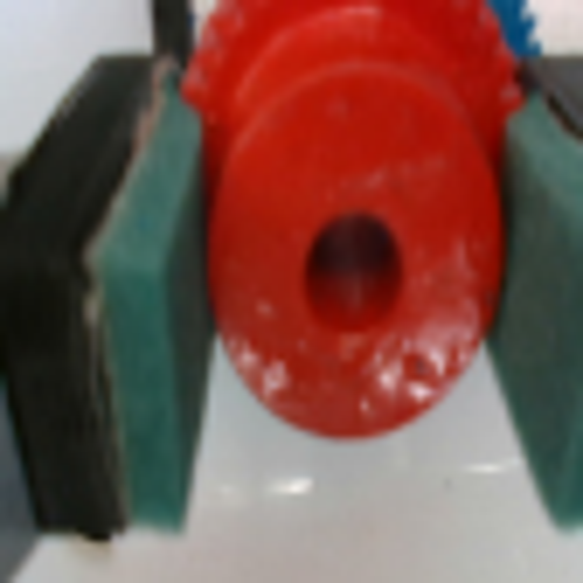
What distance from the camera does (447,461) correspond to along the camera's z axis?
321mm

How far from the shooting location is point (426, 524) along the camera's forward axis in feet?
1.080

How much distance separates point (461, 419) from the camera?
0.314 metres

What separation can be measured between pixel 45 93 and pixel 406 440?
31.2cm

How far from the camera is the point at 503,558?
1.110ft

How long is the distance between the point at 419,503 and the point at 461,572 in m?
0.075

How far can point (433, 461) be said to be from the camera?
0.322m

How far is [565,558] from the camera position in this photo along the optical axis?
0.340 m

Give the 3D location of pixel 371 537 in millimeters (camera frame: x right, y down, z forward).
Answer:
(53, 167, 332)

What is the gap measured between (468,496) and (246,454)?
0.152 meters

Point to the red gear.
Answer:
(343, 260)

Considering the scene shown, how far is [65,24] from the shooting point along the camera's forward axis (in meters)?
0.277

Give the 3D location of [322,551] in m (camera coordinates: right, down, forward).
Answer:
(0.020, 0.179, 0.336)

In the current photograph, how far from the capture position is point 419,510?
328mm

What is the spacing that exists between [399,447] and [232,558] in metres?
0.144
